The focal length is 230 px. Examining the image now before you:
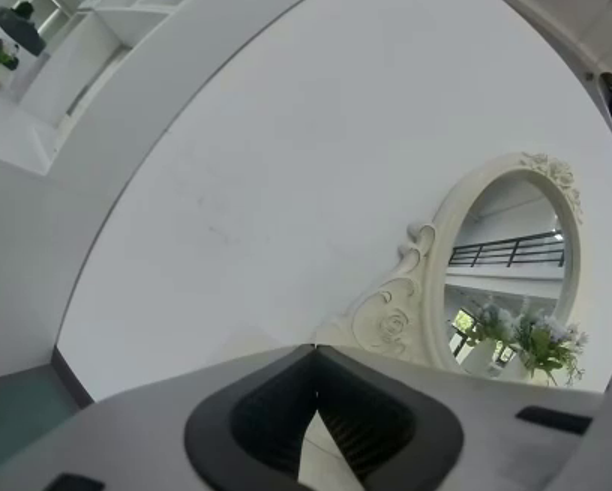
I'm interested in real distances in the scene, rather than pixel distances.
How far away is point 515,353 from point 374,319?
1.204 ft

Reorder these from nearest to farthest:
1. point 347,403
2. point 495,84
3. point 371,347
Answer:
point 347,403 < point 371,347 < point 495,84

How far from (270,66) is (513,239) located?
0.88 meters

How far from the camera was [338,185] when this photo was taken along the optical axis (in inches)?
21.25

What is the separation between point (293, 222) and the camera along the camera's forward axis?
1.786 ft

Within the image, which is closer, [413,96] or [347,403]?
[347,403]

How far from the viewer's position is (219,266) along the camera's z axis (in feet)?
1.82

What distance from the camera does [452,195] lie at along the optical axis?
0.48m

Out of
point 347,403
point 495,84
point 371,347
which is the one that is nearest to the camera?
point 347,403

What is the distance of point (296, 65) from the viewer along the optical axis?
58.9 cm

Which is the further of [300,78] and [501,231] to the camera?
[300,78]

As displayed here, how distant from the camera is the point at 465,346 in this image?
518 mm

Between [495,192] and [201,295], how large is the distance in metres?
0.82

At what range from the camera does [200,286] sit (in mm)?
557

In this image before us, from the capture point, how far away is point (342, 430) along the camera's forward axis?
87mm

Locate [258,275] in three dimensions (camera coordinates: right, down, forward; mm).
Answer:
(-115, 73, 542)

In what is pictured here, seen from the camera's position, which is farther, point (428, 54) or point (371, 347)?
point (428, 54)

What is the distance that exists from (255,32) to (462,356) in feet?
4.03

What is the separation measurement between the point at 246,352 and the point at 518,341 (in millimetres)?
658

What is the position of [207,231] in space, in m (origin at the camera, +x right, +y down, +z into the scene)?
(-0.257, -0.034, 0.569)

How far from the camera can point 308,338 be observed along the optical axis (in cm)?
51.2

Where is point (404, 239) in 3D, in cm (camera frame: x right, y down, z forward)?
(23.3, -1.3, 50.9)

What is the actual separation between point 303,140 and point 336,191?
16.8cm
